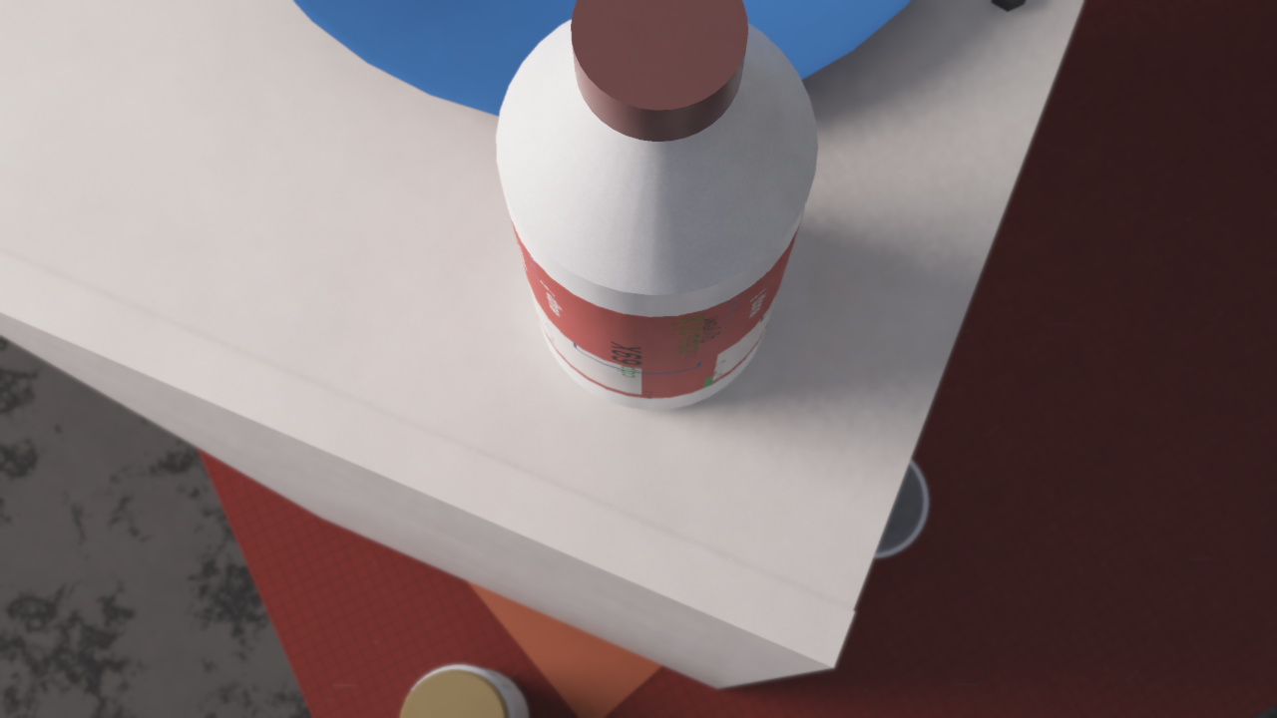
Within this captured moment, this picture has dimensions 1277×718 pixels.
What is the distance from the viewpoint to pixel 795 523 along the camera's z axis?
0.36m

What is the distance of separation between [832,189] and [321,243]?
0.480 ft

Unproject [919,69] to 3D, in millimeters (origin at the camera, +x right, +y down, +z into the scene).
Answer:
(82, -85, 395)

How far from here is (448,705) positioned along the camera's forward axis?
0.80m

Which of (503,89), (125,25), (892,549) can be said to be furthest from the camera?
(892,549)

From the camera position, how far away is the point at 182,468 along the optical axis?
1.70 m

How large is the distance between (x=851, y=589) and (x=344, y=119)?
0.643 ft

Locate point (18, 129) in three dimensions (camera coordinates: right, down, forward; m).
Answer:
(-0.180, -0.067, 0.392)

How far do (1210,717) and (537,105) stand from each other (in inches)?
32.48

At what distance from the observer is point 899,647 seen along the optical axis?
3.040ft

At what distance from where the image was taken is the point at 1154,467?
3.139 ft

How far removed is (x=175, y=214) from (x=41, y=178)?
0.04m

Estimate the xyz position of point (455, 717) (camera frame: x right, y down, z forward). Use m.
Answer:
(-0.108, 0.212, 0.797)

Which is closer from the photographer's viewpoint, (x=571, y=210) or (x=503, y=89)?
(x=571, y=210)

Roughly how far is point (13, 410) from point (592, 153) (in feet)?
5.49

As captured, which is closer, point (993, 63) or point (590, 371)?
point (590, 371)

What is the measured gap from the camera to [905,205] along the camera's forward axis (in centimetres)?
38.4

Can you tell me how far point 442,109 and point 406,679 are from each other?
24.17 inches

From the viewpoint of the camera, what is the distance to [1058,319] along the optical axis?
98.4 centimetres

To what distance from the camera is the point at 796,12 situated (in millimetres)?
384

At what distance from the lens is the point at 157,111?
393 millimetres

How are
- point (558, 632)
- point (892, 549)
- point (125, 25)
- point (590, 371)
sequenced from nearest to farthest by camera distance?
point (590, 371), point (125, 25), point (892, 549), point (558, 632)
